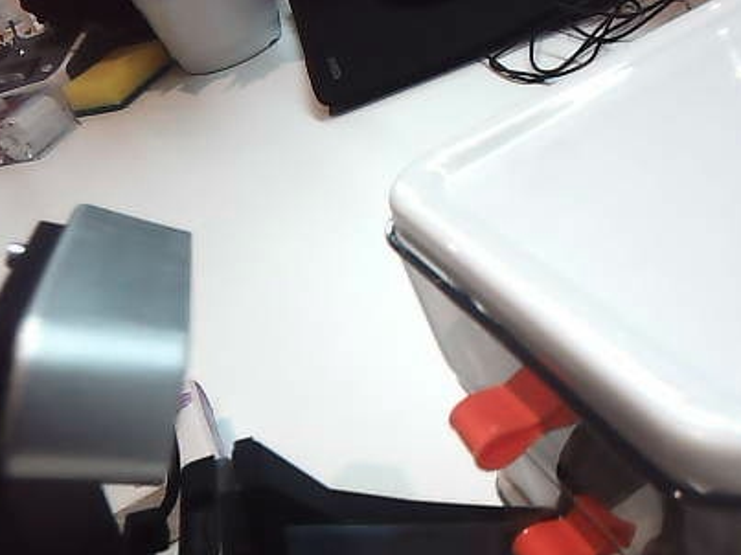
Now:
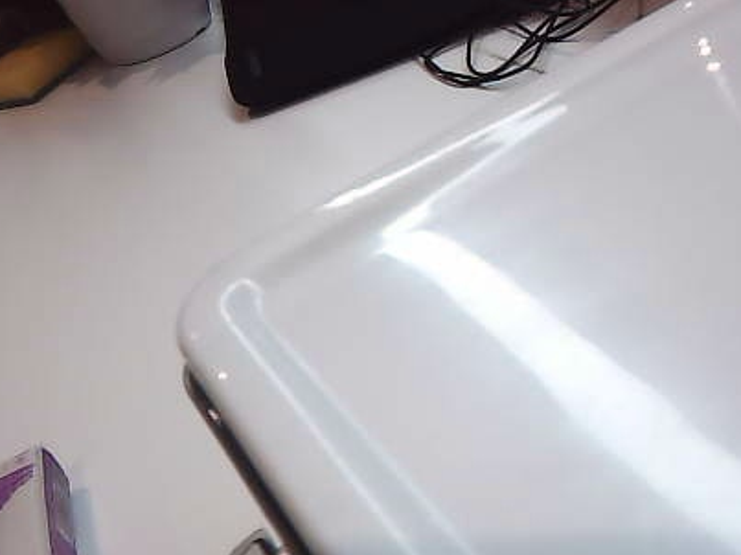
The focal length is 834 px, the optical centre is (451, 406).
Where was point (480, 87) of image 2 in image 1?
[544, 83]
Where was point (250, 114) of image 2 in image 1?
[331, 113]
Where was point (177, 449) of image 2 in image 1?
[301, 384]
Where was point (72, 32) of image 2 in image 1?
[155, 44]
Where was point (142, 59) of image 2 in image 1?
[221, 68]
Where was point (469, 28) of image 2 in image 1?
[530, 32]
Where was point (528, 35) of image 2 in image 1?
[586, 38]
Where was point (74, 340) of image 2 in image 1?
[194, 304]
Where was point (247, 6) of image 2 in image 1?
[320, 18]
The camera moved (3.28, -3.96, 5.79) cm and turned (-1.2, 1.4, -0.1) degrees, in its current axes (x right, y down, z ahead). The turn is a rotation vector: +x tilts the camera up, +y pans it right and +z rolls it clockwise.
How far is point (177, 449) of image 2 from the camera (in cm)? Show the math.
Match in image 1: (301, 384)
Lens distortion: small
With the camera's turn undone = (301, 384) rotated by (1.2, -1.4, 0.1) degrees = (280, 366)
Disparity in x = 280 - 177 = 103 px
Pixels from centre = 280 - 451 = -171 px
Depth = (focal length * move right - pixels from centre * move ahead) / disparity = (834 * 3.28 - (-171) * 5.79) / 103 = (2735.52 - (-990.09)) / 103 = 3725.61 / 103 = 36.2 cm
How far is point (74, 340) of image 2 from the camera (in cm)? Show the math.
Match in image 1: (194, 304)
Lens distortion: small
With the camera's turn undone = (194, 304) rotated by (1.2, -1.4, 0.1) degrees = (171, 285)
Disparity in x = 171 - 74 = 97 px
Pixels from centre = 171 - 451 = -280 px
Depth = (focal length * move right - pixels from centre * move ahead) / disparity = (834 * 3.28 - (-280) * 5.79) / 97 = (2735.52 - (-1621.2)) / 97 = 4356.72 / 97 = 44.9 cm
